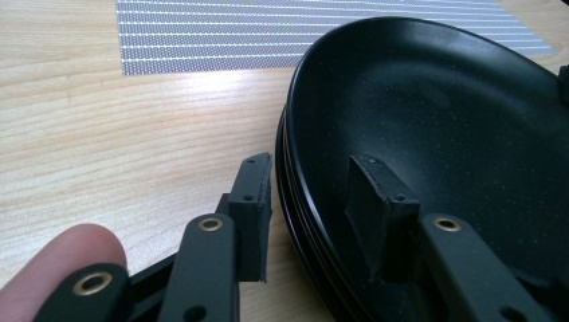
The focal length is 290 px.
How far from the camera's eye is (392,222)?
0.237ft

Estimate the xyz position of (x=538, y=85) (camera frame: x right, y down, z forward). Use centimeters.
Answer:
(16.7, -5.0, 19.0)

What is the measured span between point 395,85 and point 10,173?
205mm

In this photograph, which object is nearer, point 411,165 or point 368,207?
point 368,207

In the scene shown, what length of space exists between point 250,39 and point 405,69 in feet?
0.37

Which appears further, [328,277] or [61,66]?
[61,66]

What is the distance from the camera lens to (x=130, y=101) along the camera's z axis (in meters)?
0.16

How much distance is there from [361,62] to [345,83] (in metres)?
0.02

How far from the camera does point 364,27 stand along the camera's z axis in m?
0.17

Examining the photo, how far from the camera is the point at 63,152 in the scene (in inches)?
5.29

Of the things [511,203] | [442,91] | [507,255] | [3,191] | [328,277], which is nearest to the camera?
[328,277]

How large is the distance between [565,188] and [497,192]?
4.1 cm

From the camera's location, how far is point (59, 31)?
0.17m

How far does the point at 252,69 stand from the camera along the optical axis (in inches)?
7.75

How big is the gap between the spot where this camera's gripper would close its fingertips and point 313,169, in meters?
0.005

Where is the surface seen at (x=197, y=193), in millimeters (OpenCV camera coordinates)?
(-41, 16, 139)

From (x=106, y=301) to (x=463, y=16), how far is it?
41.3 cm

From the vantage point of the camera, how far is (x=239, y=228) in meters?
0.07

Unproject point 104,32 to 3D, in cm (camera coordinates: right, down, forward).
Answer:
(-11.5, -8.1, 18.3)

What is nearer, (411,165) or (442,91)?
(411,165)

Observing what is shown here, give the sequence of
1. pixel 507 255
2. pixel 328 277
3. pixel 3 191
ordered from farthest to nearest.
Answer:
pixel 507 255 → pixel 3 191 → pixel 328 277

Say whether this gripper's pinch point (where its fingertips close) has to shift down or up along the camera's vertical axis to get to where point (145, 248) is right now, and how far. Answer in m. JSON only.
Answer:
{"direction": "down", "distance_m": 0.029}

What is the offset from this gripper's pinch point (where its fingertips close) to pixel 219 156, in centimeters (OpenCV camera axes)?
(-4.4, -1.0, 3.9)

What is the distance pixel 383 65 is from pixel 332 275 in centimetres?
14.8

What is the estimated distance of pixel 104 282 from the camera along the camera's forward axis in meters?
0.05

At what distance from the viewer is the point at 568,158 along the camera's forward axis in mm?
179

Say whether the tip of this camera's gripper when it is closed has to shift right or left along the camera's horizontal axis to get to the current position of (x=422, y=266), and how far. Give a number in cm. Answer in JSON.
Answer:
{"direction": "right", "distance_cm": 2.2}
